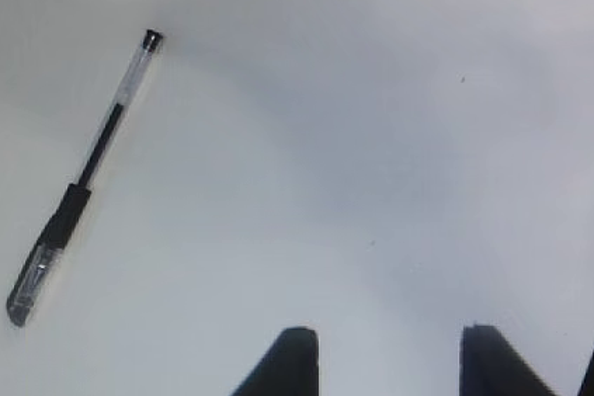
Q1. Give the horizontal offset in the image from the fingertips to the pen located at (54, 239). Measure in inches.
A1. 6.0 in left

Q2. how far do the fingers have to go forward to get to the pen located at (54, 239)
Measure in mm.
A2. 189 mm

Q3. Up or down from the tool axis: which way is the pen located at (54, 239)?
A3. down

